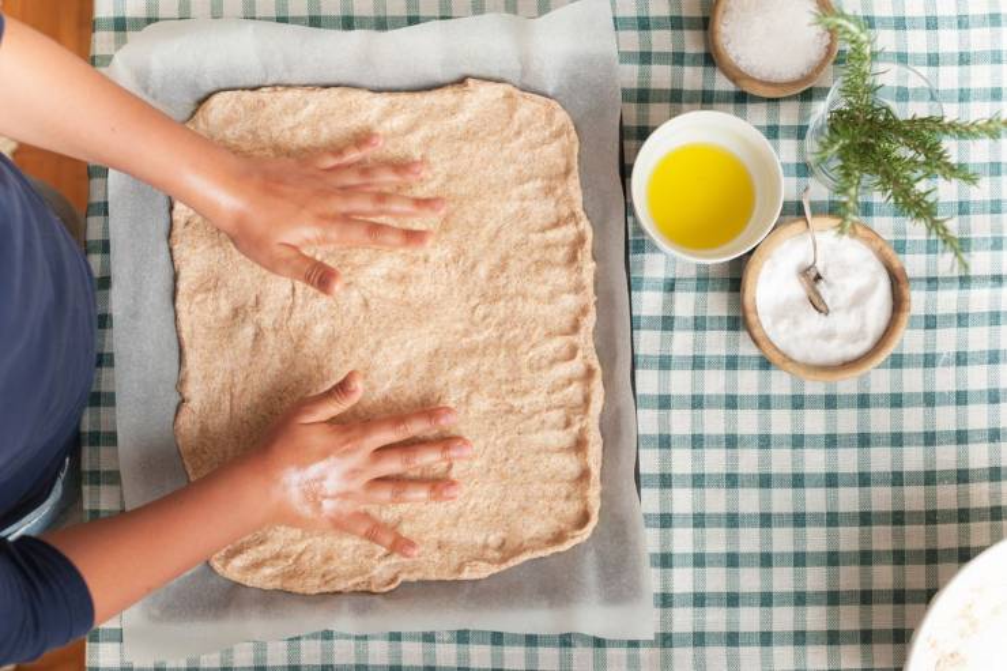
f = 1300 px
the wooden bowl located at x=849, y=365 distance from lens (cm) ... 95.0
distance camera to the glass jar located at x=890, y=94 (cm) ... 98.7
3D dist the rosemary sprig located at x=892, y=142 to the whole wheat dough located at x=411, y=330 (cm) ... 36.8
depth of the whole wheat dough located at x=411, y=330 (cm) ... 97.5
